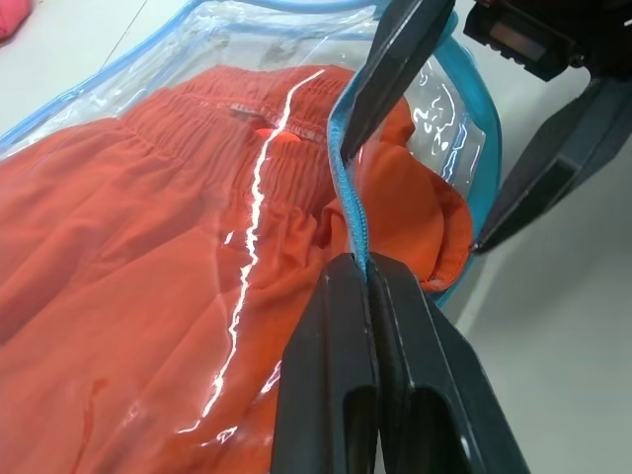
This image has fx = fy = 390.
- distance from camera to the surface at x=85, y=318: 0.136 m.
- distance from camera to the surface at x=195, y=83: 0.198 m.
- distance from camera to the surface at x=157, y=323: 0.126 m.
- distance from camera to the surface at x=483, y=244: 0.113 m.
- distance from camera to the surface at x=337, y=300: 0.069 m.
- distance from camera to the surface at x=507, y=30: 0.125 m.
